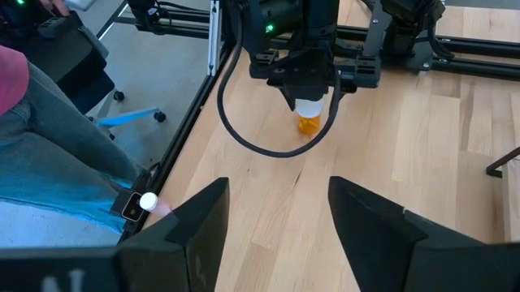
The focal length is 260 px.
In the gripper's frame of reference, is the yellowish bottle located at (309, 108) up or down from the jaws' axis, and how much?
Move 1.7in down.
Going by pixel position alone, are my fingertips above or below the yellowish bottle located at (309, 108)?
In the picture, the fingertips are below the yellowish bottle located at (309, 108).
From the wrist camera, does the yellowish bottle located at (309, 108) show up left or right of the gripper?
My answer: right.
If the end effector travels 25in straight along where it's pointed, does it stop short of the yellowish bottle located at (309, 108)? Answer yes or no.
no
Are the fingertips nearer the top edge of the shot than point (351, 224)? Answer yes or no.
Yes.
